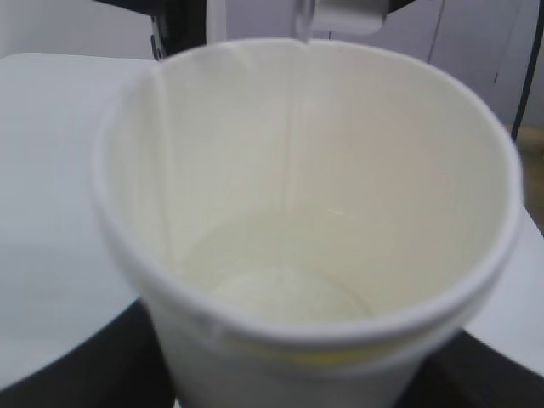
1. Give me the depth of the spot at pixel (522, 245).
Roughly 27.0 cm.
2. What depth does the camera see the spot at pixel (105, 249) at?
Roughly 25.1 cm.
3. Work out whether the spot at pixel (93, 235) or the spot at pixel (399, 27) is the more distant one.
The spot at pixel (399, 27).
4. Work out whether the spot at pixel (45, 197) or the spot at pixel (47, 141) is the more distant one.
The spot at pixel (47, 141).
